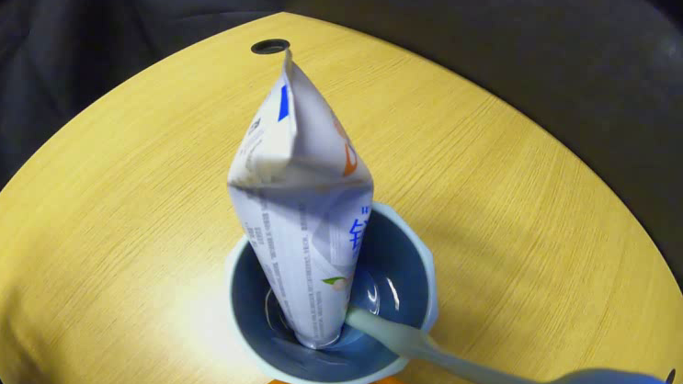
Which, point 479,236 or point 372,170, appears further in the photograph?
point 372,170

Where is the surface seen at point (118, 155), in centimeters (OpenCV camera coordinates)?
(-22.7, -5.6, 23.9)

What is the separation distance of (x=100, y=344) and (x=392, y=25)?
1.721ft

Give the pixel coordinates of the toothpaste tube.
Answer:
(302, 206)

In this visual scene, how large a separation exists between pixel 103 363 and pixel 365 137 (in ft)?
0.99

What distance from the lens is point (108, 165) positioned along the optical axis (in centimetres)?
23.1

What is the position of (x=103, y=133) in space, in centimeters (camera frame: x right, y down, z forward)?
(-27.9, -9.7, 26.0)

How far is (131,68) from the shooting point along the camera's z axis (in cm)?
60.1

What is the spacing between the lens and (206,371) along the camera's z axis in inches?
5.42

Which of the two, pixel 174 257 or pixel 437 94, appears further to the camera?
pixel 437 94

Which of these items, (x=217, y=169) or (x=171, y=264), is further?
(x=217, y=169)

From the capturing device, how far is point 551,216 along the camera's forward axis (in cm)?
22.2

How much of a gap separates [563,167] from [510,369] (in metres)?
0.25

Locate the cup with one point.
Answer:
[409,309]

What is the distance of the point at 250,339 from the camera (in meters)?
0.08

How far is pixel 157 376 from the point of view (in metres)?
0.13

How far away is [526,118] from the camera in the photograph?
307 mm

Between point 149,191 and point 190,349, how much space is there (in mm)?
152

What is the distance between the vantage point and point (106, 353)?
0.13 meters
